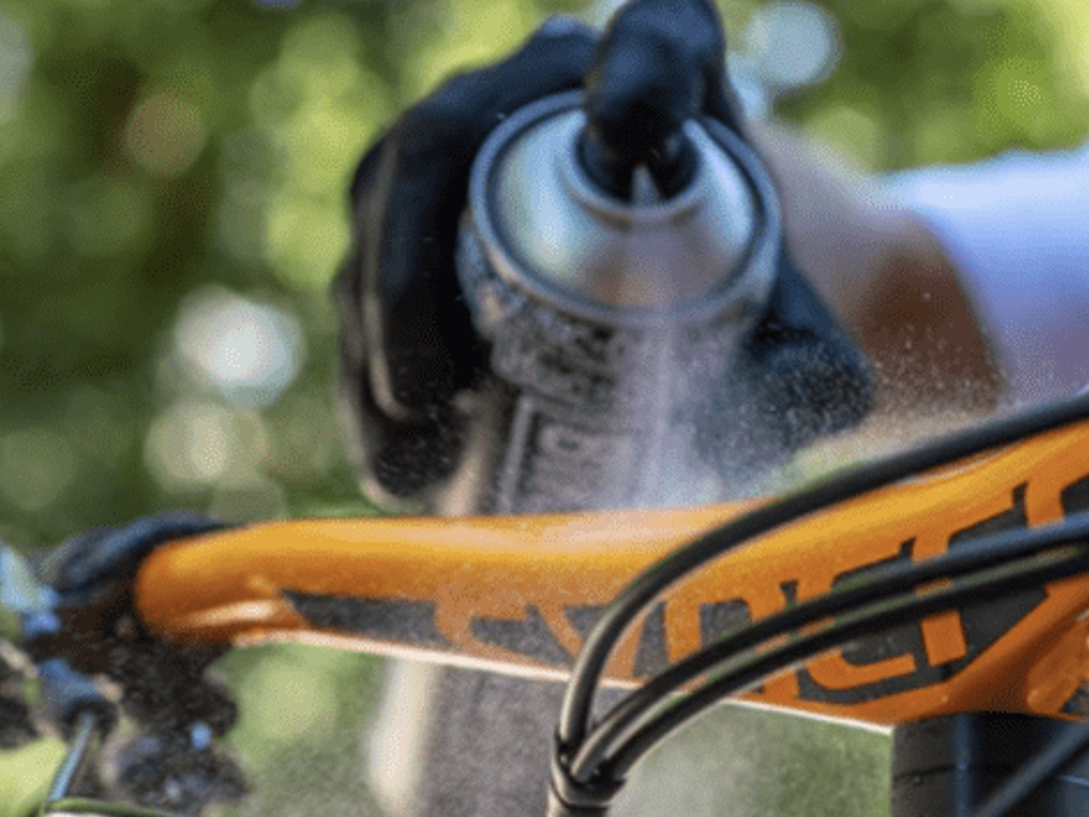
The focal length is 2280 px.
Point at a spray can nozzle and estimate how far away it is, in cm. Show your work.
Position in the image: (637, 160)
Edges: (577, 155), (695, 169)
Size in pixels = sqrt((695 - 577)^2 + (169 - 155)^2) = 119 px
True size ≈ 2.7 cm
Distance = focal length * true size / size in pixels = 2280 * 2.7 / 119 = 51.7 cm
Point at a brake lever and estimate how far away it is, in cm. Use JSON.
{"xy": [31, 677], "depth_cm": 57.0}
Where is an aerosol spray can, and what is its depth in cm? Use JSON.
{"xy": [575, 405], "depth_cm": 52.4}
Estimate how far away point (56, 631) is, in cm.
57.3
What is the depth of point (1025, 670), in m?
0.469
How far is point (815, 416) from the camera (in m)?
0.548
